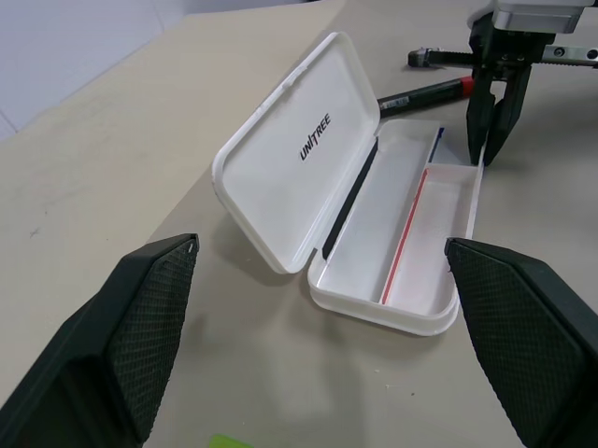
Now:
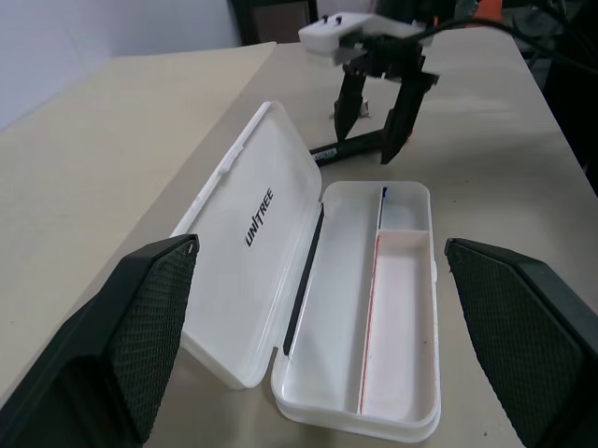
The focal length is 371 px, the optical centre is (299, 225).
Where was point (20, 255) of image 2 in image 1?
[100, 178]
